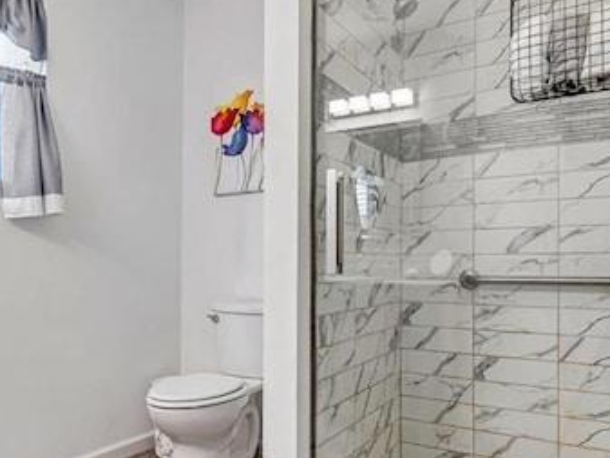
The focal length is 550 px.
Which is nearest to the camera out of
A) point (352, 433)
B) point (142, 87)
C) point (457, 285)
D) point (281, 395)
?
point (281, 395)

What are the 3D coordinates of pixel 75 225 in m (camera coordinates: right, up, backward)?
(-0.99, 0.01, -2.30)

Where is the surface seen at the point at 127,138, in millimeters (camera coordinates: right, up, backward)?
(-847, 425, -2575)

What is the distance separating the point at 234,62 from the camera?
2.77 m

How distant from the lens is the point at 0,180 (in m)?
2.01

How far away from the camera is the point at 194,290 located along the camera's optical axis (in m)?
2.81

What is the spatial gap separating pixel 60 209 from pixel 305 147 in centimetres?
112

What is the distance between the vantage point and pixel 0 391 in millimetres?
1977

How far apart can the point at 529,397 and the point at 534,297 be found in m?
0.37

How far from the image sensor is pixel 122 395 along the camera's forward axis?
247 cm

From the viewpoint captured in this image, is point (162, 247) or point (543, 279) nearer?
point (543, 279)

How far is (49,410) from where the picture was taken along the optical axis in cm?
214

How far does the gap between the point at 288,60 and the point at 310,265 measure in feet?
1.93

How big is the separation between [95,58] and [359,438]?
6.39 ft

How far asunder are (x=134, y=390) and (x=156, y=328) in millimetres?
316

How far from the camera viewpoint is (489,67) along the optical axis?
2.12 metres

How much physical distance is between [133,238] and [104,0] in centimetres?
108

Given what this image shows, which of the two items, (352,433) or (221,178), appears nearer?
(352,433)

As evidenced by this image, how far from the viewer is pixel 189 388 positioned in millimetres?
2053

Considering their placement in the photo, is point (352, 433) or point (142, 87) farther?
point (142, 87)

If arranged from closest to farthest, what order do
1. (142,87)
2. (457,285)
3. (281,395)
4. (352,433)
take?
(281,395) → (352,433) → (457,285) → (142,87)

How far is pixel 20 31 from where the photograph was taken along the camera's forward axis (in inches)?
82.2

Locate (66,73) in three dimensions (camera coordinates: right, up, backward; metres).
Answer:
(-1.01, 0.65, -2.29)
